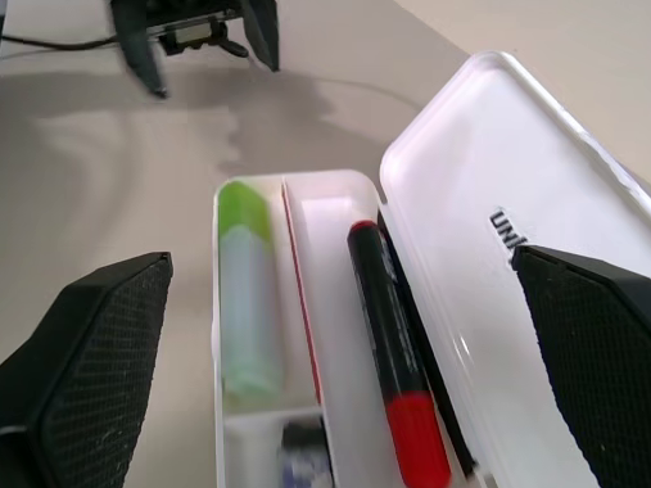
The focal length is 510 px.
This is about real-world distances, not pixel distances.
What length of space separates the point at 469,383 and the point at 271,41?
18.4 cm

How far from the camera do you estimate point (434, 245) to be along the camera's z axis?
24.4 cm

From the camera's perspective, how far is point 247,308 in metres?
0.226

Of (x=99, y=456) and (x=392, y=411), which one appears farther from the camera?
(x=392, y=411)

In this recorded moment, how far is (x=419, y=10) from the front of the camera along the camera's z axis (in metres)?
0.525

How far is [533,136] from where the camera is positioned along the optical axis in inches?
8.16

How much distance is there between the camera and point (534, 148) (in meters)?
0.205

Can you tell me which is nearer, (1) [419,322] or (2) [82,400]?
(2) [82,400]

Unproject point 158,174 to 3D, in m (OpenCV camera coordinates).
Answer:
(-0.104, -0.044, 0.312)

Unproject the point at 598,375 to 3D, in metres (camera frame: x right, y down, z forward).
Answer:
(0.040, 0.019, 0.077)

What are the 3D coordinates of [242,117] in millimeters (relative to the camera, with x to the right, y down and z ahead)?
(-60, -91, 360)

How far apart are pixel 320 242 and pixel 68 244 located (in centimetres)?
13.6

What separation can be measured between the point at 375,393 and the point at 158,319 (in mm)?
133

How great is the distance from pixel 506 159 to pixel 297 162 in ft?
0.476

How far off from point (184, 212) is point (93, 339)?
23.1cm

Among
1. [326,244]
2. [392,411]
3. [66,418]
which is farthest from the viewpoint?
[326,244]

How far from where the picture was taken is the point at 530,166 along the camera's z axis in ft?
0.674

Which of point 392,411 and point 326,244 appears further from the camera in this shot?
point 326,244

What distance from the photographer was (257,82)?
39.7 centimetres

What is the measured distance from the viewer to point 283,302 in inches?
9.44

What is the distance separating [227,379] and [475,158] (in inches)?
5.75

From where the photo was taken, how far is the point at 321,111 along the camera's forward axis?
0.369 metres

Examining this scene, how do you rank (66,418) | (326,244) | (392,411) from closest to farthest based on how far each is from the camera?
(66,418)
(392,411)
(326,244)
